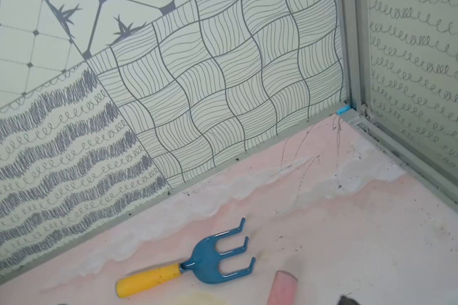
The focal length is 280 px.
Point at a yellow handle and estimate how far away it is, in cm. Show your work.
Pixel: (151, 277)
Opposite edges: (116, 290), (179, 268)
Size in the image = √((179 - 116)² + (290 - 268)²) = 67 px
Actual size ≈ 9.9 cm
Depth = focal length · actual size / size in the image = 280 · 9.9 / 67 = 41.4 cm
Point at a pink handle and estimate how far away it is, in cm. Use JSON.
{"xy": [284, 286], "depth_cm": 30.8}
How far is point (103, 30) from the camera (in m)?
0.39
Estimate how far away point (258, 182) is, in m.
0.47
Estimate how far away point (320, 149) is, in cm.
46.3
